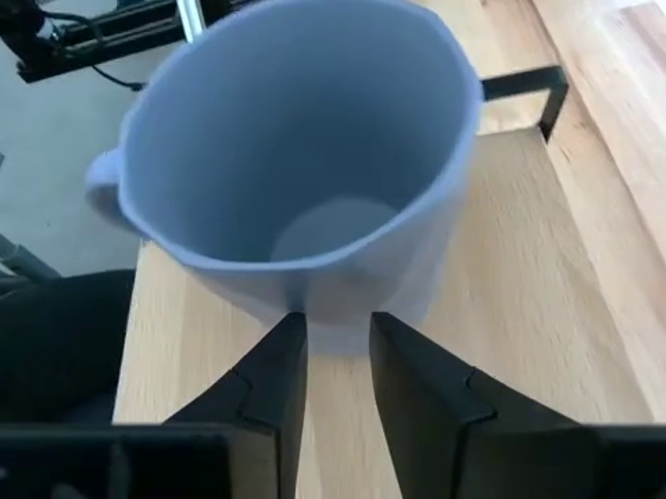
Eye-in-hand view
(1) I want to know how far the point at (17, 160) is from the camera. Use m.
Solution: 1.475
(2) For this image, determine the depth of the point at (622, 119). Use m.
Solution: 0.382
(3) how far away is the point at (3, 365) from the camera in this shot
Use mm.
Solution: 563
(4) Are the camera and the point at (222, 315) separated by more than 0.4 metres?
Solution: no
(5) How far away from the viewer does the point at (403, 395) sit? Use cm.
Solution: 8.4
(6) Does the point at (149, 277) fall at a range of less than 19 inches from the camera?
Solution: yes
